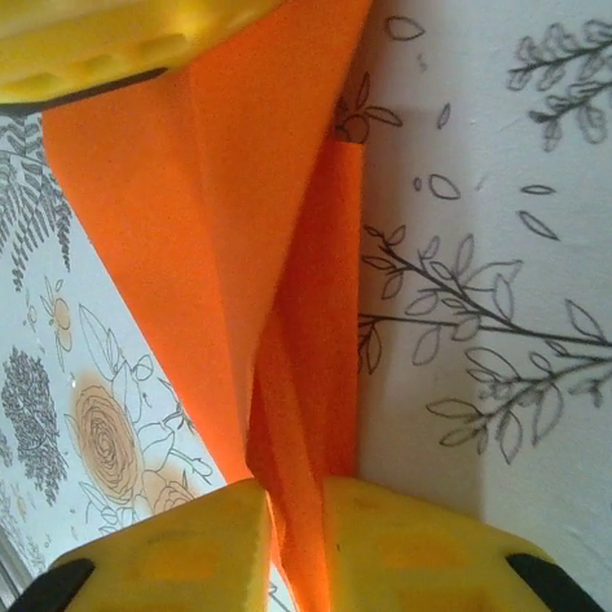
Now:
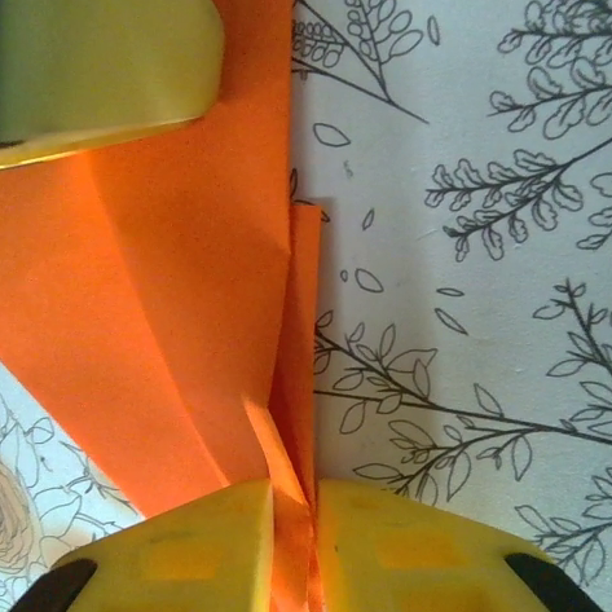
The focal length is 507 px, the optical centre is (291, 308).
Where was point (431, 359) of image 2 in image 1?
[515, 273]
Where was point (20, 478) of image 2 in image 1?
[127, 413]
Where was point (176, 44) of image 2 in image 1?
out of view
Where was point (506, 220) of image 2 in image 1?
[609, 91]
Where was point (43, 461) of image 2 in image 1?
[144, 397]
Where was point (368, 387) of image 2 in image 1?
[442, 310]
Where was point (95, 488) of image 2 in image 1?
[185, 424]
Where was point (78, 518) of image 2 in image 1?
[172, 453]
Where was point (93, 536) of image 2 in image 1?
[184, 471]
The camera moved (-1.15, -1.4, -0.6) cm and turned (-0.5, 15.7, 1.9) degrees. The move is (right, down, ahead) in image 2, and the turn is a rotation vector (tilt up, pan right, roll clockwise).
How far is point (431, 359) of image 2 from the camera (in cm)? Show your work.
Same point in image 1: (515, 273)
Lens distortion: small
With the camera's turn undone = (515, 273) rotated by (0.5, -15.7, -1.9) degrees = (362, 267)
Shift in y = 267 - 359 = -92 px
Pixels from centre = 267 - 308 = -41 px
Depth = (focal length * move down - pixels from centre * move ahead) / shift = (507 * (-1.4) - (-41) * (-0.6)) / (-92) = (-709.8 - 24.6) / (-92) = -734.4 / (-92) = 8.0 cm
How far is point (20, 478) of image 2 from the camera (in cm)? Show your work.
Same point in image 1: (127, 413)
Lens distortion: small
With the camera's turn undone = (127, 413) rotated by (0.5, -15.7, -1.9) degrees = (-41, 432)
Shift in x = -41 - 20 = -61 px
Pixels from centre = -41 - 291 = -332 px
Depth = (focal length * move right - pixels from centre * move ahead) / shift = (507 * (-1.15) - (-332) * (-0.6)) / (-61) = (-583.05 - 199.2) / (-61) = -782.25 / (-61) = 12.8 cm
